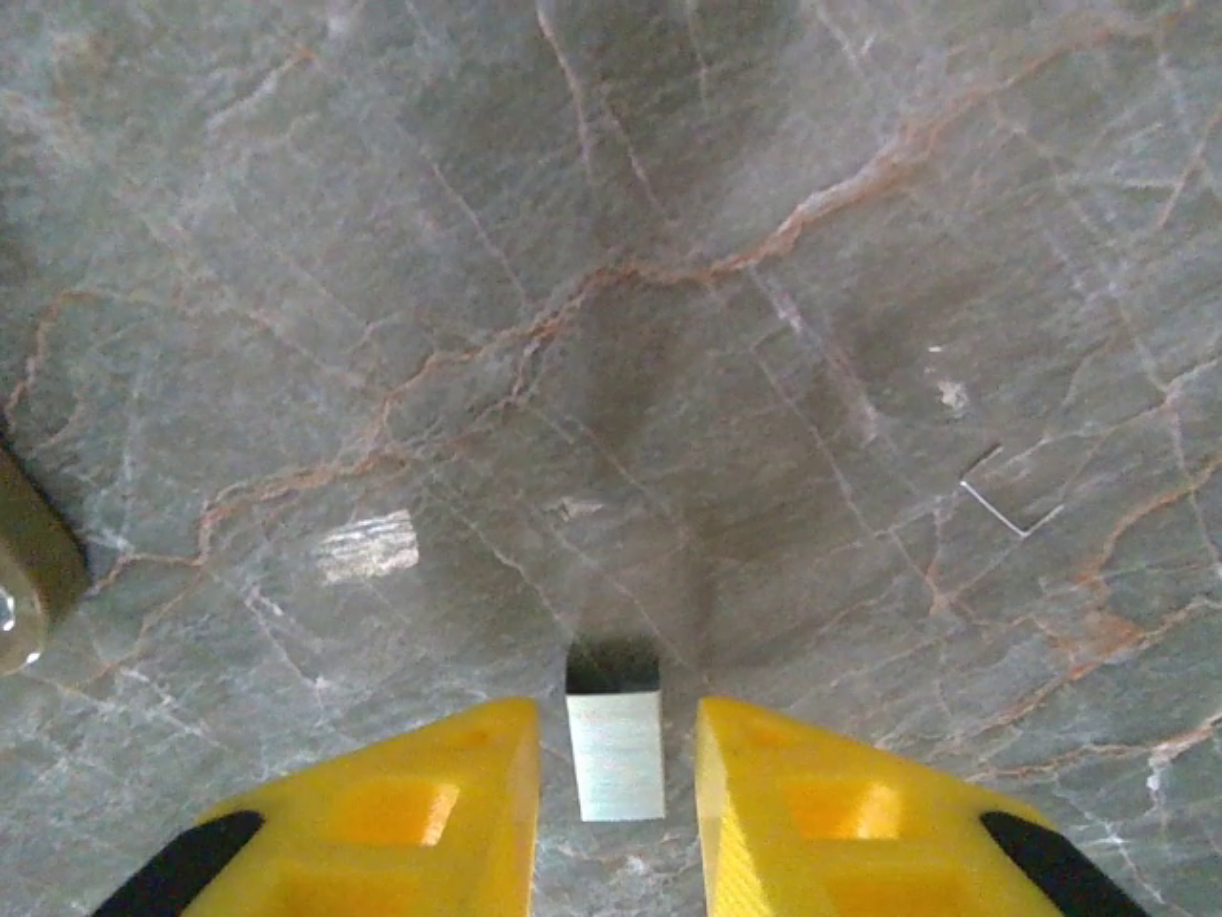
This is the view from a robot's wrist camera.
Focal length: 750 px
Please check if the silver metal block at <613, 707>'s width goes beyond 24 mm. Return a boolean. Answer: False
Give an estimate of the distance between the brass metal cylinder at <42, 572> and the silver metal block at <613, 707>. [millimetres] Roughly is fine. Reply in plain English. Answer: roughly 69 mm
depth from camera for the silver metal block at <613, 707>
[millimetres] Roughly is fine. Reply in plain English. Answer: It's 96 mm away.
